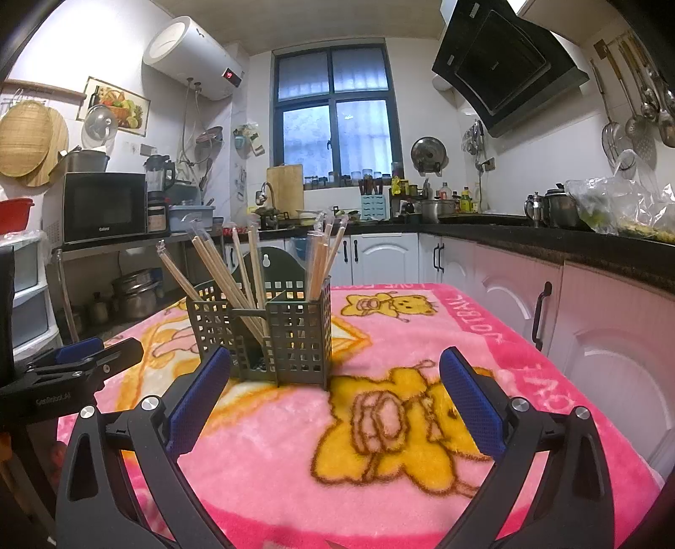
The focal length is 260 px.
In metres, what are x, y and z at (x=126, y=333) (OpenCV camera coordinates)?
(-0.469, 0.126, 0.433)

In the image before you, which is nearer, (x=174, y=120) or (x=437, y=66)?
(x=437, y=66)

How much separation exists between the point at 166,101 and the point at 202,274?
134.1 cm

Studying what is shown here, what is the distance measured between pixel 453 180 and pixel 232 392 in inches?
83.46

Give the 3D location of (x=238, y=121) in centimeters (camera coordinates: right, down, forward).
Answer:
(-83.2, -134.2, 182.4)

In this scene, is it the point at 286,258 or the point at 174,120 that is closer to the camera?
the point at 286,258

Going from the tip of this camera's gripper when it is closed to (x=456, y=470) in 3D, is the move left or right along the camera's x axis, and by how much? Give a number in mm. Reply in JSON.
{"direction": "right", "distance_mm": 94}

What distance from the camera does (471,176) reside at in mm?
1688

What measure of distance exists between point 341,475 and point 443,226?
36.03 inches

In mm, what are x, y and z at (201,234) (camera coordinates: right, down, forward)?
(-149, -49, 260)

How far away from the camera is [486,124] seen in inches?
45.52

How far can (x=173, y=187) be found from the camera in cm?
127.0

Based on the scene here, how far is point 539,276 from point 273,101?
2.517 metres

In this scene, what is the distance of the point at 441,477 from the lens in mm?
142

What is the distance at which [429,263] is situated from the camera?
127.1 centimetres

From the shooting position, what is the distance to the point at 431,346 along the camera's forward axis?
36.1 centimetres

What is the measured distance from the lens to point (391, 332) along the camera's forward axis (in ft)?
1.386

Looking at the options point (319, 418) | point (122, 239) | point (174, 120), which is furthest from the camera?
point (174, 120)

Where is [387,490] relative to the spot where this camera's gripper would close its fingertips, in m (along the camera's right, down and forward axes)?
(0.037, 0.120, 0.010)

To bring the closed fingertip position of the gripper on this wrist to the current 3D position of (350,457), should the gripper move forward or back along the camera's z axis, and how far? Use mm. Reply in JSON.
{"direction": "forward", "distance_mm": 49}

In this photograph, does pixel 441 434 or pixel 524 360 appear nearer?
pixel 441 434

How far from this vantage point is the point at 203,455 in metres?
0.169

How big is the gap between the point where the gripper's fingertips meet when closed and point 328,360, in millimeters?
192

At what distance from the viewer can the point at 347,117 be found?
201.9 cm

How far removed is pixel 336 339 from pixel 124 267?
139.9 cm

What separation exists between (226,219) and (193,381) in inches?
79.67

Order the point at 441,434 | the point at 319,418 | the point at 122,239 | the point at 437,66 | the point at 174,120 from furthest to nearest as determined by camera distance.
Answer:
the point at 174,120
the point at 437,66
the point at 122,239
the point at 319,418
the point at 441,434
